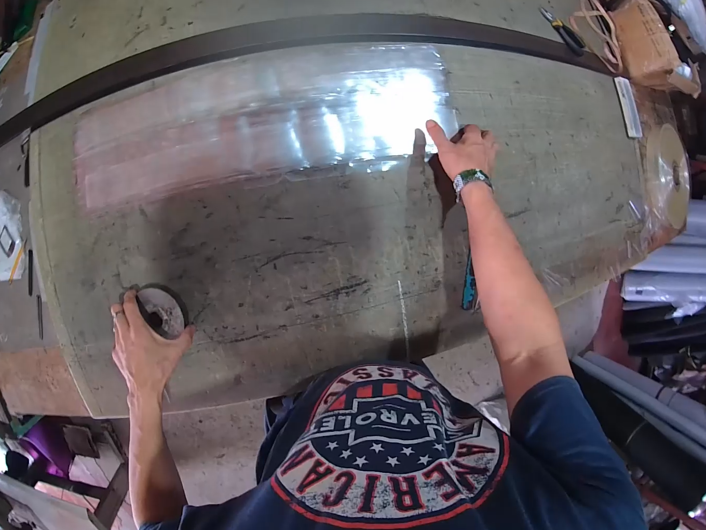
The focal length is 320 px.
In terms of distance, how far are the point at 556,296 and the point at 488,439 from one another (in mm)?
474

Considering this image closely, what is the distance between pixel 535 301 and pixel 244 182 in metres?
0.419

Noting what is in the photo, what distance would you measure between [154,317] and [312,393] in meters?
0.259

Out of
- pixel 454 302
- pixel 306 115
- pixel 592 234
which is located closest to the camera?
pixel 306 115

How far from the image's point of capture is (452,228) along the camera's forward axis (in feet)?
1.710

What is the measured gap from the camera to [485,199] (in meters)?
0.380

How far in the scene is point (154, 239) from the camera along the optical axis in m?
0.417

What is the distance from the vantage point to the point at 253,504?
212mm

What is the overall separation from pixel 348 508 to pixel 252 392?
33.9 centimetres

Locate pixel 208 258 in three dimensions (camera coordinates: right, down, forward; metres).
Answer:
(-0.213, -0.008, 0.439)

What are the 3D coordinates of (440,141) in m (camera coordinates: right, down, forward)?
(0.129, -0.181, 0.434)

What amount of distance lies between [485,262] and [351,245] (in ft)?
0.668

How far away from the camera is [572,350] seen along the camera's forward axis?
5.370 feet

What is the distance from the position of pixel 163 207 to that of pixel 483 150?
48.5 centimetres

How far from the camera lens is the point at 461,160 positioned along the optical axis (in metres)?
0.405

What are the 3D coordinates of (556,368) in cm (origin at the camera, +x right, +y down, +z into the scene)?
(21.7, 11.4, 28.0)

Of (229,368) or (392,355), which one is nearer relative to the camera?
(229,368)

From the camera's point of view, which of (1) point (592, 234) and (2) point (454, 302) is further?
(1) point (592, 234)

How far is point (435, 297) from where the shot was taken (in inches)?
20.89

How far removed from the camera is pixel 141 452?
0.294 metres

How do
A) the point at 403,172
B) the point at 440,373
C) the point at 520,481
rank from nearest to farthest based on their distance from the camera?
1. the point at 520,481
2. the point at 403,172
3. the point at 440,373

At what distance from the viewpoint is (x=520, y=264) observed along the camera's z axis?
347 millimetres

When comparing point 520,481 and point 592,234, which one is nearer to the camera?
point 520,481
